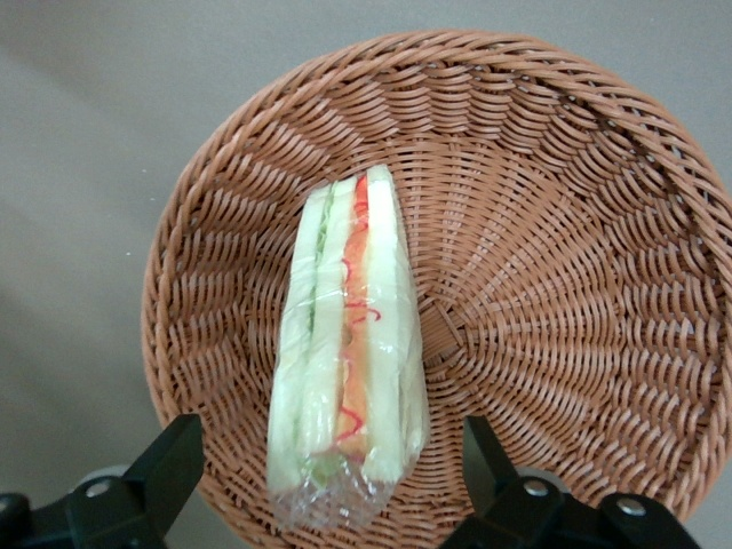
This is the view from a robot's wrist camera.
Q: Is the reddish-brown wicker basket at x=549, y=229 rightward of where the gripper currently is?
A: Yes.
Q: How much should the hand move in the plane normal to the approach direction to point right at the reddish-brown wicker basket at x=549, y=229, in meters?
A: Right: 0.109 m; up: 0.067 m.
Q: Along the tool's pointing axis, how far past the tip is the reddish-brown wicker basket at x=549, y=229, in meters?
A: 0.084 m.
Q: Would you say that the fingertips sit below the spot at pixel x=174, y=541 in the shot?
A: No.
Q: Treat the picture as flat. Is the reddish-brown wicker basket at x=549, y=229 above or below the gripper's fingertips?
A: Above.
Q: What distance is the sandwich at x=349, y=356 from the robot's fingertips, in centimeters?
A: 2.5 cm.
